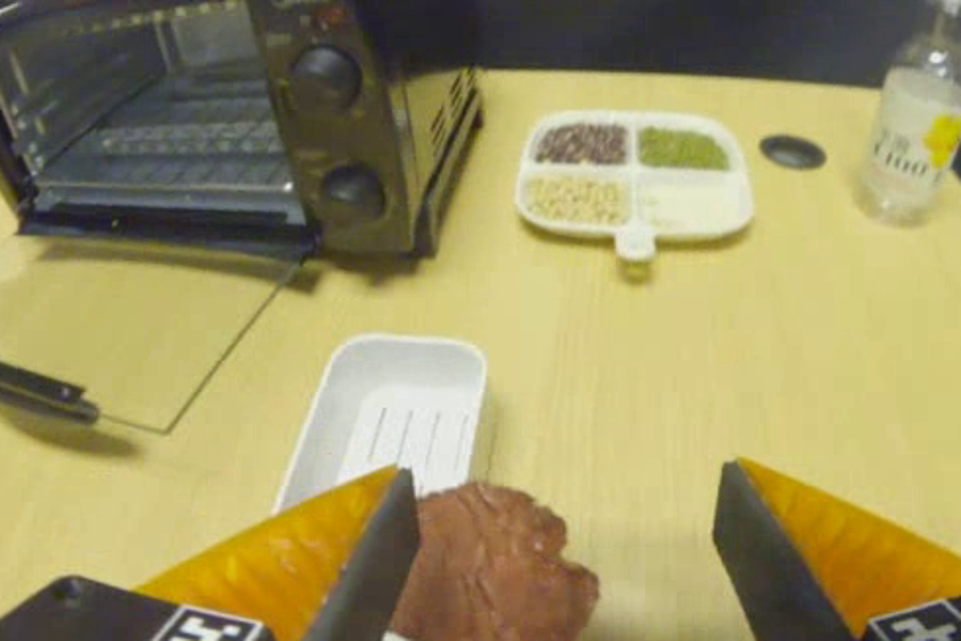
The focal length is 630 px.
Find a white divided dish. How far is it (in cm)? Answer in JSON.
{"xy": [642, 202], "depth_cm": 40.0}
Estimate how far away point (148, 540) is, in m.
0.20
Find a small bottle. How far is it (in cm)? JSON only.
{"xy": [930, 85], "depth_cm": 33.3}
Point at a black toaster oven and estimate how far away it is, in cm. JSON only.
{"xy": [224, 95], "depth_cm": 48.2}
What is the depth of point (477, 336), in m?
0.33
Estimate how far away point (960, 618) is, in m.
0.06
